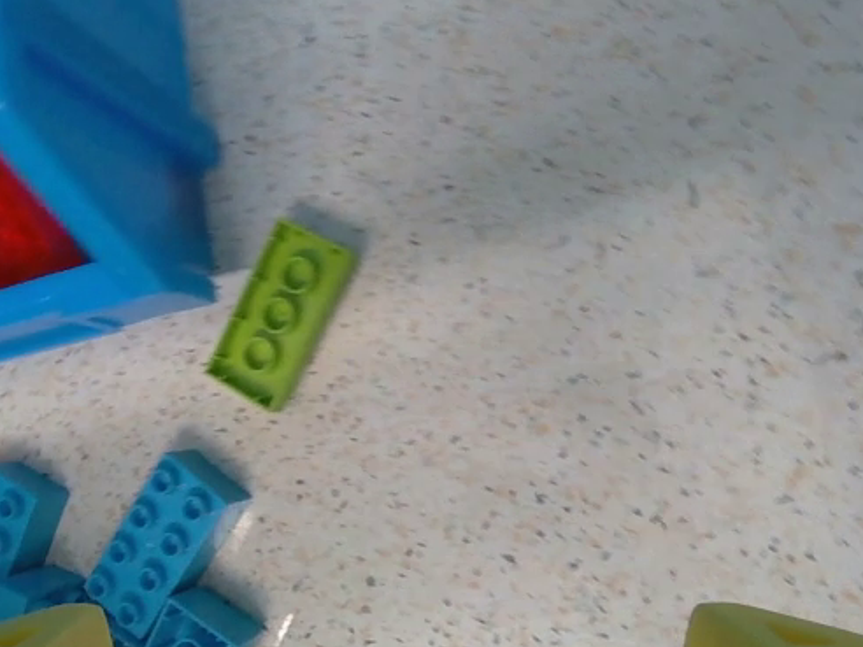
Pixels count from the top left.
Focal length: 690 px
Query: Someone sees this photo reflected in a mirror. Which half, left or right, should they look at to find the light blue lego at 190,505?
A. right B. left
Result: A
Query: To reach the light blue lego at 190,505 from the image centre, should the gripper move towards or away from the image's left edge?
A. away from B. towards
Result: B
